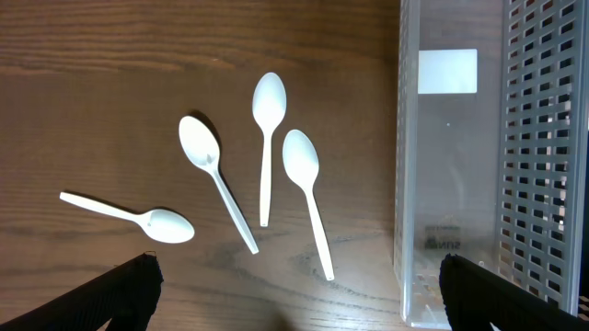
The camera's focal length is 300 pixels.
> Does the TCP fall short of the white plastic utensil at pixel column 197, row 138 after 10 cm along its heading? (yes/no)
Yes.
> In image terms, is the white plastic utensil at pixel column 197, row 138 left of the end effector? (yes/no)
Yes.
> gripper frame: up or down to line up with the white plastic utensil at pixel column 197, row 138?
Down.
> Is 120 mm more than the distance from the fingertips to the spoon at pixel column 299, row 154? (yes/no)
No.
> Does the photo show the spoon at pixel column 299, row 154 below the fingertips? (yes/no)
No.
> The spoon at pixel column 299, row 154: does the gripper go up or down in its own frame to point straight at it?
Down.
